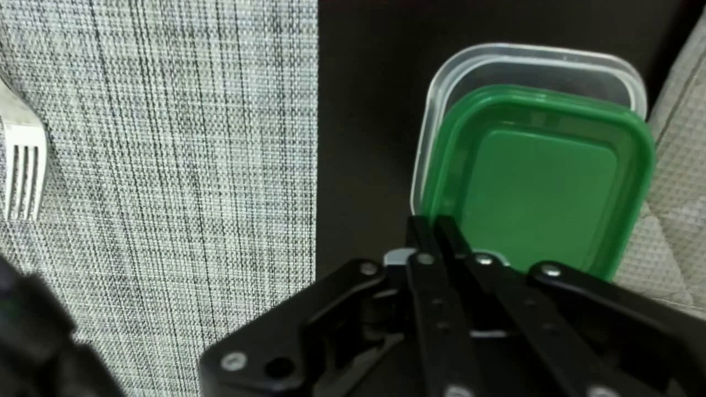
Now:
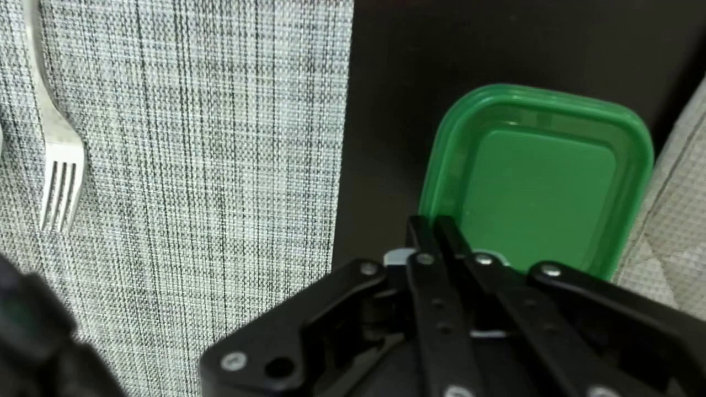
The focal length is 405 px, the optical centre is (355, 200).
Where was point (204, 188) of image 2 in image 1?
[175, 166]
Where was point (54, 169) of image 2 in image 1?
[16, 154]
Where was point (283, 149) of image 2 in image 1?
[254, 119]
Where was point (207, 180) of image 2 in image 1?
[178, 157]
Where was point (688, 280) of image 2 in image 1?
[687, 236]
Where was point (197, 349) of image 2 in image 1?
[185, 335]
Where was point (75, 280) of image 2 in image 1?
[52, 270]
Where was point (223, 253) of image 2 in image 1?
[202, 234]
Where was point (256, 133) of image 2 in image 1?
[225, 104]
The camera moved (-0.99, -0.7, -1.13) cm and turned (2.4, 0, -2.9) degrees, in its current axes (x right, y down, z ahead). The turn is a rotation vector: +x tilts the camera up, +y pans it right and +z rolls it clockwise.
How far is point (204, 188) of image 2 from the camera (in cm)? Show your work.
Match in image 1: (175, 166)
Lens distortion: small
Without the rotation = (175, 166) rotated by (-2.4, 0, 2.9) degrees = (177, 174)
Shift in x = 177 − 204 = -27 px
Pixels from centre = 177 − 355 = -178 px
Depth = (focal length × move right − pixels from centre × move ahead) / shift = (405 × (-0.99) − (-178) × (-1.13)) / (-27) = (-400.95 − 201.14) / (-27) = -602.09 / (-27) = 22.3 cm
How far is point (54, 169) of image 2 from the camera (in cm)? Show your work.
Match in image 1: (16, 154)
Lens distortion: small
Without the rotation = (16, 154) rotated by (-2.4, 0, 2.9) degrees = (20, 154)
Shift in x = 20 − 54 = -34 px
Pixels from centre = 20 − 355 = -335 px
Depth = (focal length × move right − pixels from centre × move ahead) / shift = (405 × (-0.99) − (-335) × (-1.13)) / (-34) = (-400.95 − 378.55) / (-34) = -779.5 / (-34) = 22.9 cm
